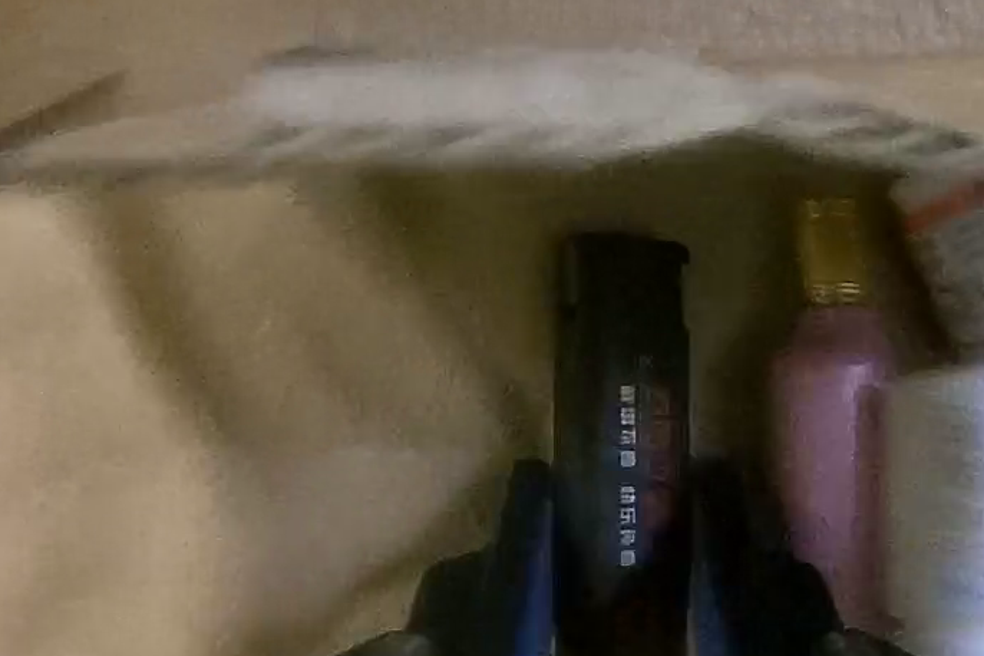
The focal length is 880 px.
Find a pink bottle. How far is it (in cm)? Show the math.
Location: (832, 375)
Edges: (771, 412), (880, 415)
Apparent span = √((880 − 771)² + (415 − 412)²) = 109 px
Physical span ≈ 1.4 cm
Depth = focal length × physical span ÷ apparent span = 880 × 1.4 ÷ 109 = 11.3 cm
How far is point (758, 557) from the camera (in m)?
0.095
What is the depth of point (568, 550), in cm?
10.4
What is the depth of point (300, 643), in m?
0.105
